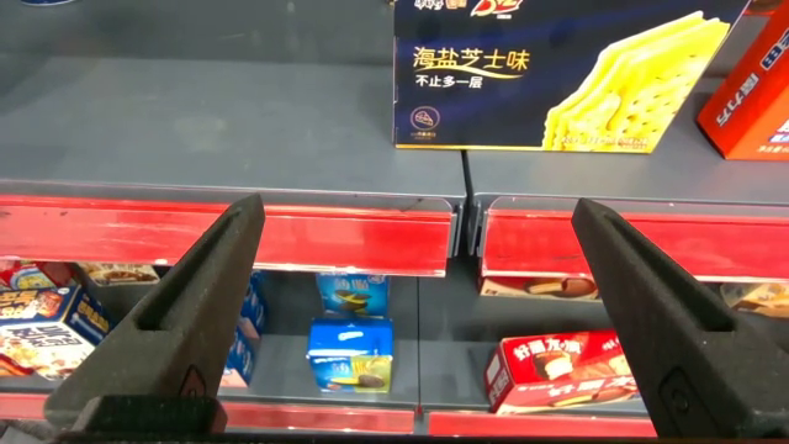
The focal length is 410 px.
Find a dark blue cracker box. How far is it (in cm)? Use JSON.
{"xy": [556, 74], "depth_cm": 21.2}
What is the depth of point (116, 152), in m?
0.25
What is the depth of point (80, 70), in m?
0.31
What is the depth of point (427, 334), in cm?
58.9
